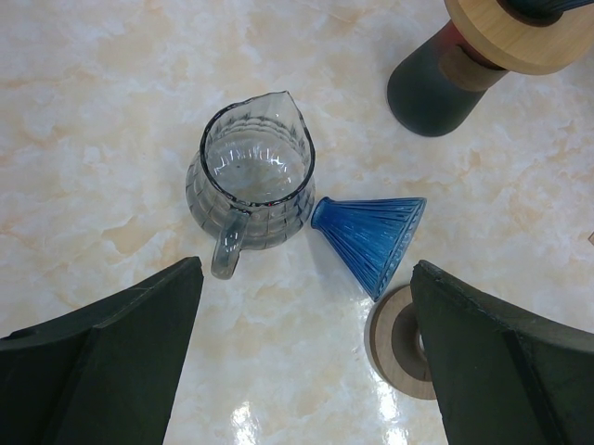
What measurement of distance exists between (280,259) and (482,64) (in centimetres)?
22.8

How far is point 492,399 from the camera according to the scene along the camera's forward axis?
0.084 metres

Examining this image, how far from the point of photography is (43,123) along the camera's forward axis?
1.017ft

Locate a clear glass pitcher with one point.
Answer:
(255, 177)

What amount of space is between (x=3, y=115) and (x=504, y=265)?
0.483 meters

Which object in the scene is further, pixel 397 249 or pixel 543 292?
pixel 543 292

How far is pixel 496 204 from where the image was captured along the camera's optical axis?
0.379 metres

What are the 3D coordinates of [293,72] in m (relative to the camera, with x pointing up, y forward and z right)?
(0.153, 0.367, -0.008)

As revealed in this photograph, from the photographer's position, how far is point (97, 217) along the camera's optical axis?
0.991 ft

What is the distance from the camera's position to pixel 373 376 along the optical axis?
1.039ft

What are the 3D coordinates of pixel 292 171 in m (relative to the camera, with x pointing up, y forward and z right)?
(0.047, 0.335, -0.008)

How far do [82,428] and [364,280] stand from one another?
233 millimetres

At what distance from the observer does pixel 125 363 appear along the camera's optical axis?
0.089 m

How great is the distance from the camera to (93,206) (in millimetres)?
303

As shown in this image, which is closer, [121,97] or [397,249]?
[397,249]

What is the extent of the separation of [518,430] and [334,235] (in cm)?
23.4

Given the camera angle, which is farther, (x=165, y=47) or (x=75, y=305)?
(x=165, y=47)

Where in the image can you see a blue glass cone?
(371, 236)

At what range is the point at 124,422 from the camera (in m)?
0.089
